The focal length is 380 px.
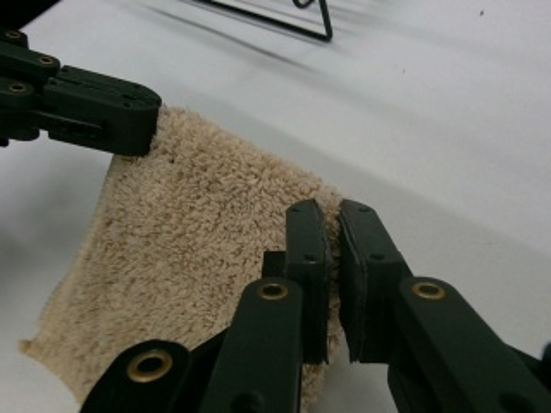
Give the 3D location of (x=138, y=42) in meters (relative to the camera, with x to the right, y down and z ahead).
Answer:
(-0.114, -0.138, 0.318)

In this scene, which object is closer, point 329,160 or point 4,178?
point 329,160

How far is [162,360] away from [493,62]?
0.720 feet

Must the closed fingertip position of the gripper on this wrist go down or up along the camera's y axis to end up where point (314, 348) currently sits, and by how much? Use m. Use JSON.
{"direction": "down", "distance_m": 0.023}

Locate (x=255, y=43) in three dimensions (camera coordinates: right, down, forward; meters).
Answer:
(-0.014, -0.117, 0.268)

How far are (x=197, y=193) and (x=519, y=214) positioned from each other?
0.439 ft

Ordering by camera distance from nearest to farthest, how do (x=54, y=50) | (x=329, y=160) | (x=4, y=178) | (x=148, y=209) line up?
(x=148, y=209) → (x=329, y=160) → (x=4, y=178) → (x=54, y=50)

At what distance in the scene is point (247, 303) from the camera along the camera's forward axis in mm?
66

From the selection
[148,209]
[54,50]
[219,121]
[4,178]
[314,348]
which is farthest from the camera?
[54,50]

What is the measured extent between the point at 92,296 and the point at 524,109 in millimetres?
223

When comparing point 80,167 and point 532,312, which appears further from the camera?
point 80,167

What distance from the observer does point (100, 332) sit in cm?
16.8

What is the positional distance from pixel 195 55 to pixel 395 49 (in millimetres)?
146

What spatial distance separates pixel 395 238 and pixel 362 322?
94 millimetres

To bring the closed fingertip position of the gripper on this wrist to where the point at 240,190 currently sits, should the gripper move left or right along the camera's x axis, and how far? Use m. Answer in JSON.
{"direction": "left", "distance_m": 0.027}

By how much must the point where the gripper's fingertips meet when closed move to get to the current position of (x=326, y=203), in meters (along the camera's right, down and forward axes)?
(0.001, -0.007, -0.002)

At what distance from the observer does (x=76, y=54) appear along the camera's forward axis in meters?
0.34

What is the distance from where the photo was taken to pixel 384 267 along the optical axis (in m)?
0.07

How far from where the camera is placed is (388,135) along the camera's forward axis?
0.19m

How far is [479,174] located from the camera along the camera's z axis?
16.7 centimetres

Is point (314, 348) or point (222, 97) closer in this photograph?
point (314, 348)

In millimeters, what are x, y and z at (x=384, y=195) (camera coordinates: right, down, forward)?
(52, -5, 176)

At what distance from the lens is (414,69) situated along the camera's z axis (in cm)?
21.1

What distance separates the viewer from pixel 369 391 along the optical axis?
13.7 cm

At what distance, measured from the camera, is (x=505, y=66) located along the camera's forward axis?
0.19m

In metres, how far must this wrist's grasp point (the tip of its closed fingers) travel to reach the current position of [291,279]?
0.04

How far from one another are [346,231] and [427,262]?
8.0 centimetres
